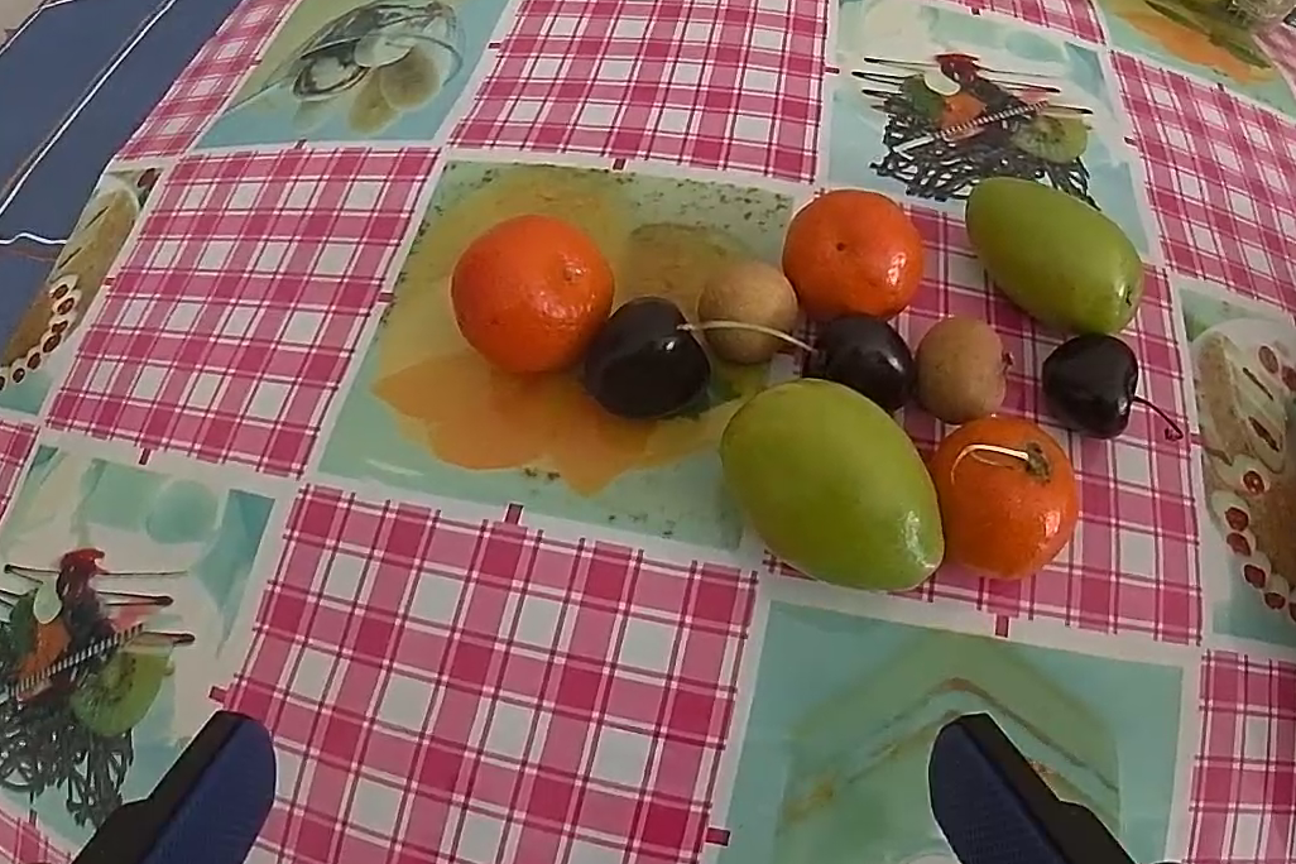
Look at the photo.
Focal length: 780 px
Input: I'm curious how wide the green fruit seen at (822, 470) is. (Unit: centimetres) No need to be exact. Leave out the unit.
Output: 5
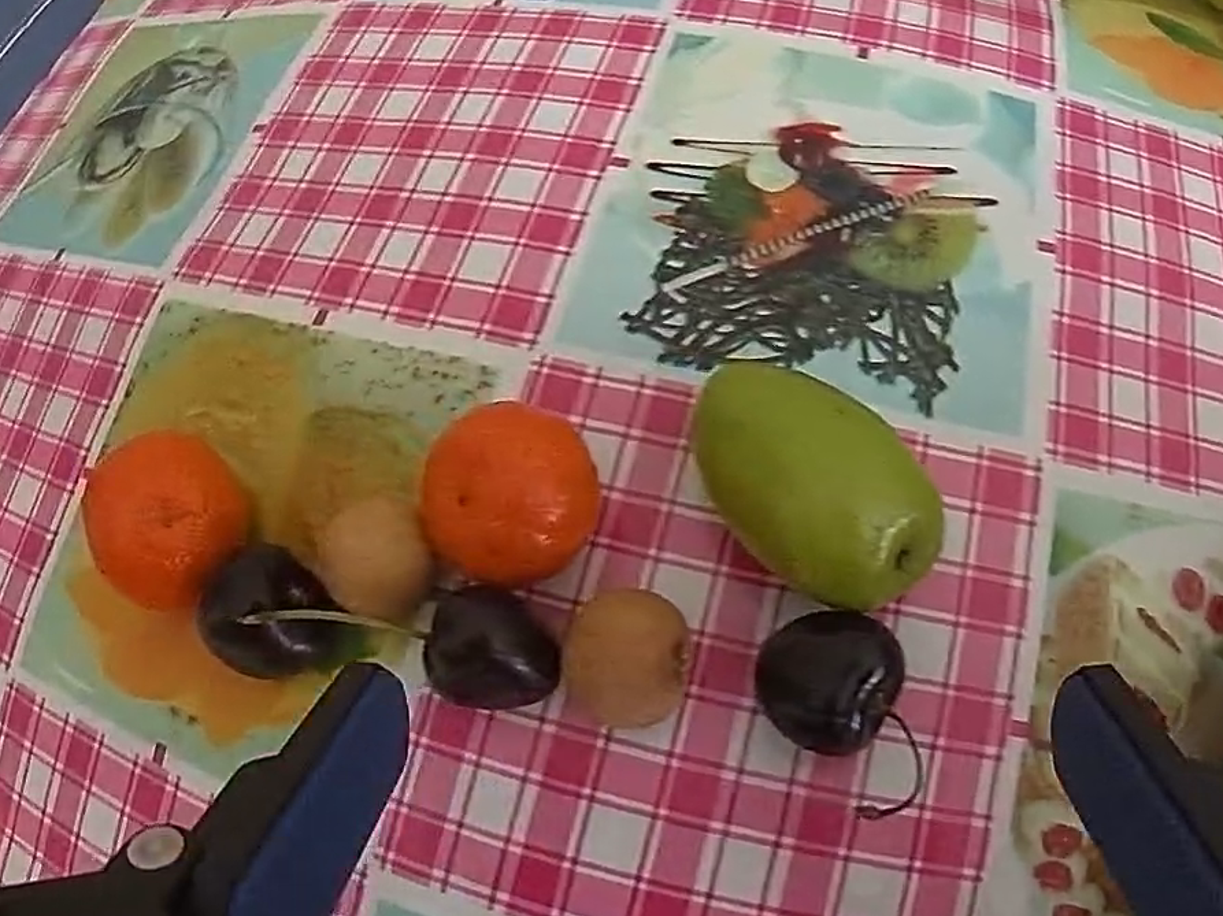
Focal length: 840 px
Input: I'm curious how wide the pale round fruit seen at (626, 646) is. (Unit: centimetres) No need to be exact. Leave out the unit.
Output: 2
